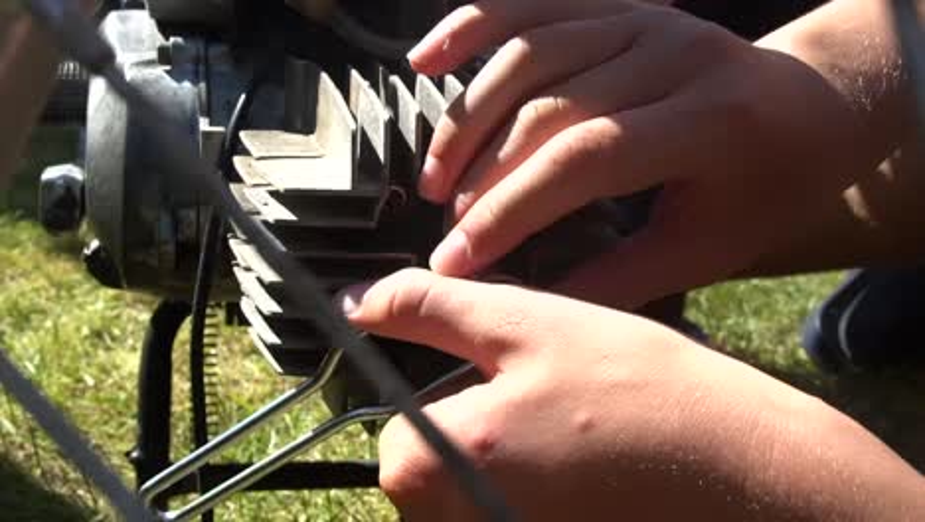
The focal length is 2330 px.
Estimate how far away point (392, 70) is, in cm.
86.6
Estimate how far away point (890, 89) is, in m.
0.858
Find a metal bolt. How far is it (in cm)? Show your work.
Pixel: (62, 198)
Endpoints: (60, 232), (64, 165)
Size in pixels = √((64 − 60)² + (232 − 165)²) = 67 px
True size ≈ 2.6 cm
Depth = focal length × true size / size in pixels = 2330 × 2.6 / 67 = 90.4 cm
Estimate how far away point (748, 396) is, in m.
0.705
